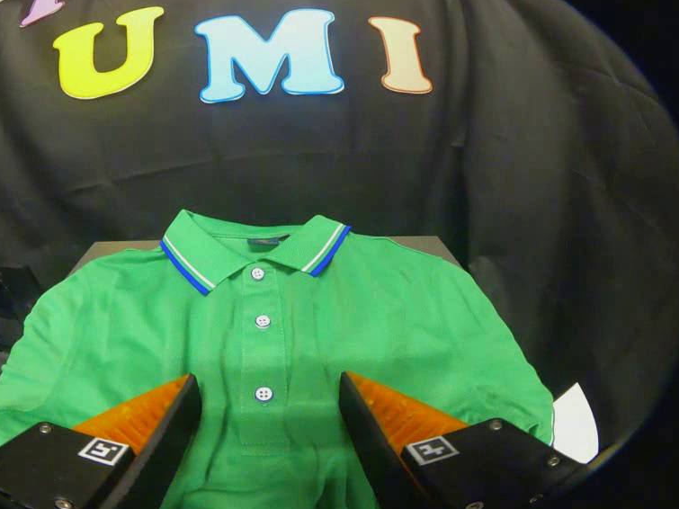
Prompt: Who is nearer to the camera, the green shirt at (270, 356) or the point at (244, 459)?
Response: The point at (244, 459).

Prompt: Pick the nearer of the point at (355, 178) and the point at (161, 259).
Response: The point at (161, 259).

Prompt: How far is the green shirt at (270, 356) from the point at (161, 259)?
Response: 167 millimetres.

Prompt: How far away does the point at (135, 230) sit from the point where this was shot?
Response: 672 millimetres.

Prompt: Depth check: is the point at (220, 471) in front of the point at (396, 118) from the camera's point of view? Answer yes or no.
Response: Yes.

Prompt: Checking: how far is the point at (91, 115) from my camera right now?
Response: 470 millimetres.

